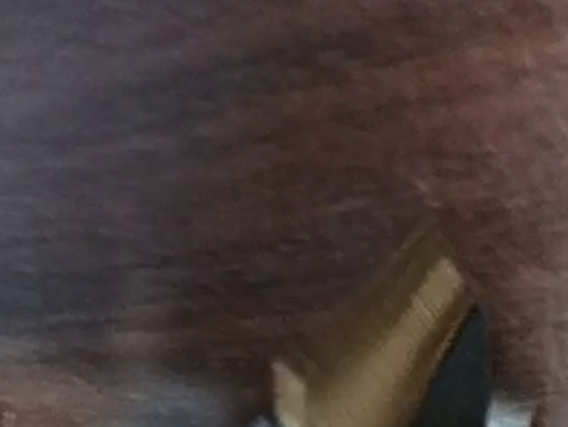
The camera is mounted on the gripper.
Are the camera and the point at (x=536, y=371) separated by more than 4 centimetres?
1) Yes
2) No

1

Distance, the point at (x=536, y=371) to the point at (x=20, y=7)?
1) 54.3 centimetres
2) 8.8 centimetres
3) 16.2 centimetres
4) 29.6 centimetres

2

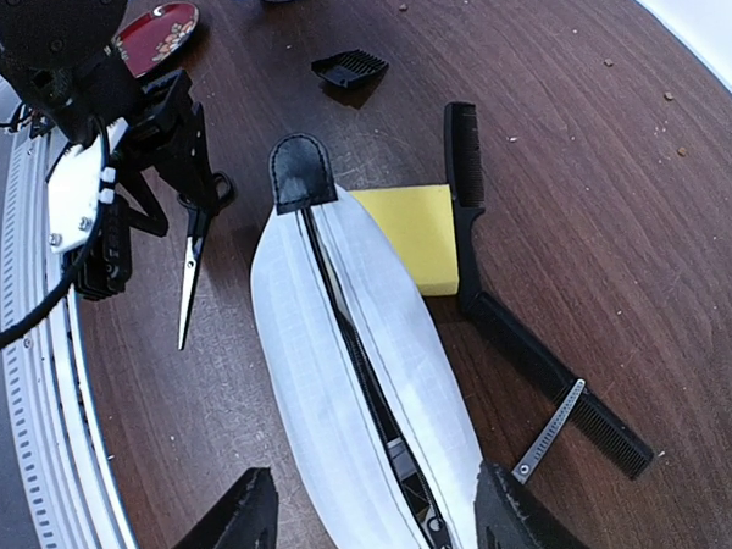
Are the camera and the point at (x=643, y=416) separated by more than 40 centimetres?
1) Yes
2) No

2

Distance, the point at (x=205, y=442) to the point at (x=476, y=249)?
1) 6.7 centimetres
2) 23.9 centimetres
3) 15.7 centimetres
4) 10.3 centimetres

2

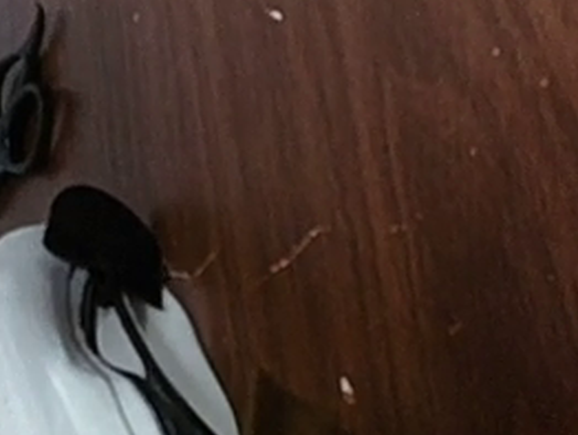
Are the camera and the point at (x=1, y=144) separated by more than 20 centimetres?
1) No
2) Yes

2

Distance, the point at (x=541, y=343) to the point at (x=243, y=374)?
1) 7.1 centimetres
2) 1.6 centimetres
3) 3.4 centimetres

1

